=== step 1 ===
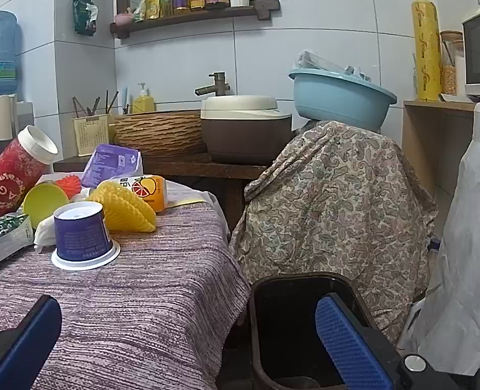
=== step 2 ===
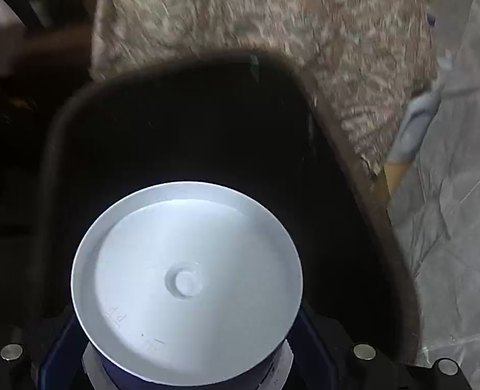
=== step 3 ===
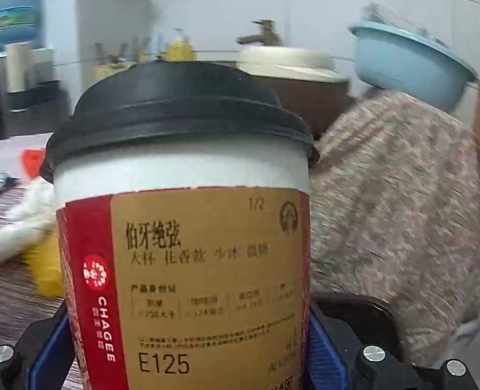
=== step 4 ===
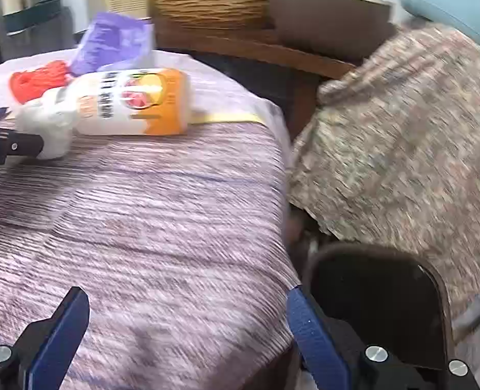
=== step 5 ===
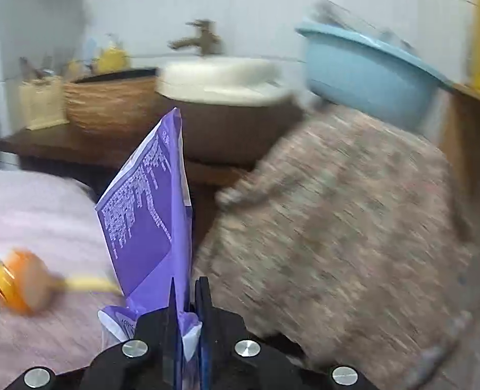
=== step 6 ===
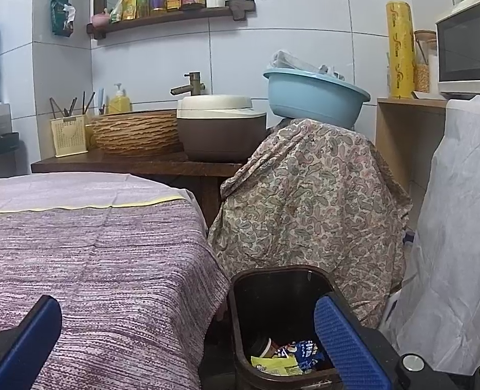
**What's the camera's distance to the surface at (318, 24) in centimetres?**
111.0

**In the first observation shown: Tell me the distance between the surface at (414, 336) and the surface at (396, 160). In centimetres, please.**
44.6

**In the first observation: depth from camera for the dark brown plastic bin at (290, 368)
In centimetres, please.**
65.7

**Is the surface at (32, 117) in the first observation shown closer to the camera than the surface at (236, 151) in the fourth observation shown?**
No

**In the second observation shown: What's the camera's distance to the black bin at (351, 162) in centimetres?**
18.0

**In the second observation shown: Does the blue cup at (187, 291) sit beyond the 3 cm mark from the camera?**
Yes

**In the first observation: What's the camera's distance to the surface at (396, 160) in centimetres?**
75.7

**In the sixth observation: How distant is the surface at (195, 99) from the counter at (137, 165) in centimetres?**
26.8

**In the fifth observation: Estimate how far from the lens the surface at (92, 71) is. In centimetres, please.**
97.4

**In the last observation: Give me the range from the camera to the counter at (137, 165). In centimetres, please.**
90.4

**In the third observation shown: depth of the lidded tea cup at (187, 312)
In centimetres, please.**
6.5

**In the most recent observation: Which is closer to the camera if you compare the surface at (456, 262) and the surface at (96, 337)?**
surface at (96, 337)

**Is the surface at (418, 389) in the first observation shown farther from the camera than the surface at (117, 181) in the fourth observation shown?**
No

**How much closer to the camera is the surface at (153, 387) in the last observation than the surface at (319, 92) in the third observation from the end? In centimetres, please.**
37.0

